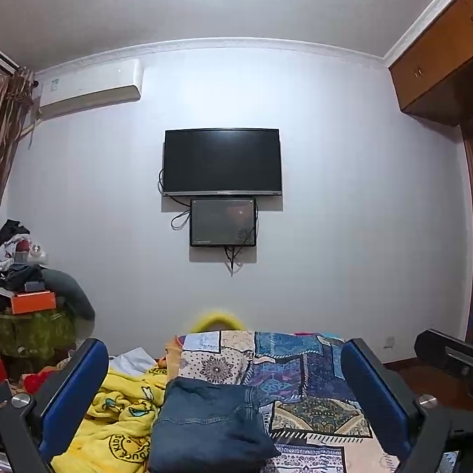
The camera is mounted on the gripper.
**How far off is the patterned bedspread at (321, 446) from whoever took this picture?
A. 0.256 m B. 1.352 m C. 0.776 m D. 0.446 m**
D. 0.446 m

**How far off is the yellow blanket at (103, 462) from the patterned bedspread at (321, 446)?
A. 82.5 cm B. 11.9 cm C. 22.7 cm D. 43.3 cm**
D. 43.3 cm

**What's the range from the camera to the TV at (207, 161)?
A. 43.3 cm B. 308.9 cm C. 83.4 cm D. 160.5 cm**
D. 160.5 cm

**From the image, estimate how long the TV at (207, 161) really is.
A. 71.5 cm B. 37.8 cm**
A. 71.5 cm

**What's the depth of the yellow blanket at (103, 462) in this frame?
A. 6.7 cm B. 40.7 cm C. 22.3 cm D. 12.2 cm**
B. 40.7 cm

